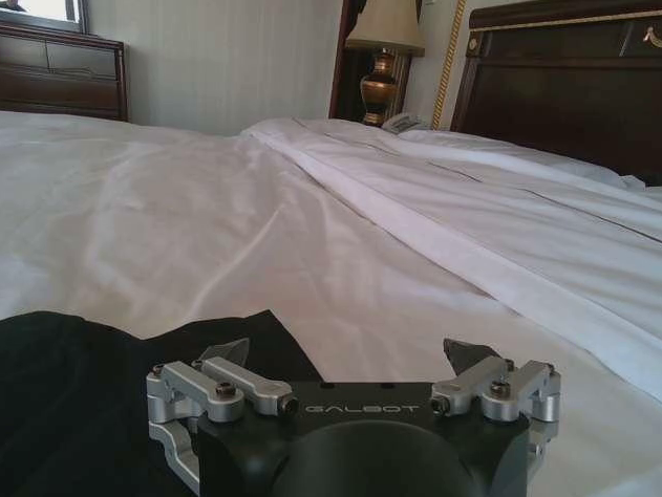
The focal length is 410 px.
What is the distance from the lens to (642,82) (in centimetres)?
124.1

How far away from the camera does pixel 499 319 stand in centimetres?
42.0

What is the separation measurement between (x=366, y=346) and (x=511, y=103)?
5.447ft

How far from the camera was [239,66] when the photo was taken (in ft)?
10.410

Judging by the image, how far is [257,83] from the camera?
10.717ft

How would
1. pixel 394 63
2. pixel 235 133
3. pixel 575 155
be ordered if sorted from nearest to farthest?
pixel 575 155, pixel 394 63, pixel 235 133

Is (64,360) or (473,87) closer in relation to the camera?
(64,360)

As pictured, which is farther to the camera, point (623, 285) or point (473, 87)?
point (473, 87)

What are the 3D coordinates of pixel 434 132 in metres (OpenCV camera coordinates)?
(0.414, -0.462, 1.648)

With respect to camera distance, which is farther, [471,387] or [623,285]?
[623,285]

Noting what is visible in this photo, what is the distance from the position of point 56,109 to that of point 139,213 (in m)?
2.497

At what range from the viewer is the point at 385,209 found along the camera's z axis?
65.2 centimetres

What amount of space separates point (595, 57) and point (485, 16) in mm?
570

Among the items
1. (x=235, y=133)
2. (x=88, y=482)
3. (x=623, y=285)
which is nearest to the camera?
(x=88, y=482)

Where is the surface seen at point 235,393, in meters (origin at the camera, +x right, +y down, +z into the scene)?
(-0.030, 0.046, 0.130)

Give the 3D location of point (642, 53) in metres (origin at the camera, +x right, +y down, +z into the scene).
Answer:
(0.931, -0.582, 1.236)

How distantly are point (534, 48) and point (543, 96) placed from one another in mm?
197

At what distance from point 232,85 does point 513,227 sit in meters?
3.136

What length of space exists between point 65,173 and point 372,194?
51.4 centimetres

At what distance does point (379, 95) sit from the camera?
2272mm

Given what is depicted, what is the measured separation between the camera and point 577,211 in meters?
0.548

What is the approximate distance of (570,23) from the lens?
1425 millimetres

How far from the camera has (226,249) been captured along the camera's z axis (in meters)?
0.498
